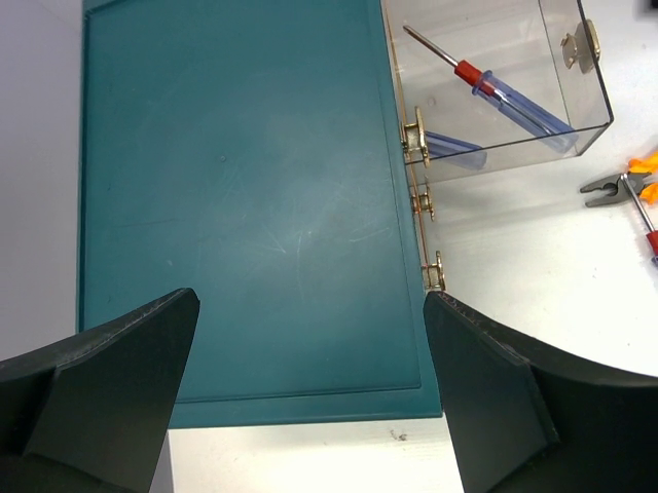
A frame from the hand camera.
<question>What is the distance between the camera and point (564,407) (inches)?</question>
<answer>The depth is 2.5 inches.</answer>
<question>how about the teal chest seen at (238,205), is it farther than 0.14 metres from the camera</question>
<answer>Yes</answer>
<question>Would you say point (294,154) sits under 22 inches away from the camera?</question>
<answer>Yes</answer>
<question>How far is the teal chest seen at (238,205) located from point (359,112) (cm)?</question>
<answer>9.3 centimetres or so.</answer>
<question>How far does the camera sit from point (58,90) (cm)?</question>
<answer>About 50.6 centimetres from the camera.</answer>
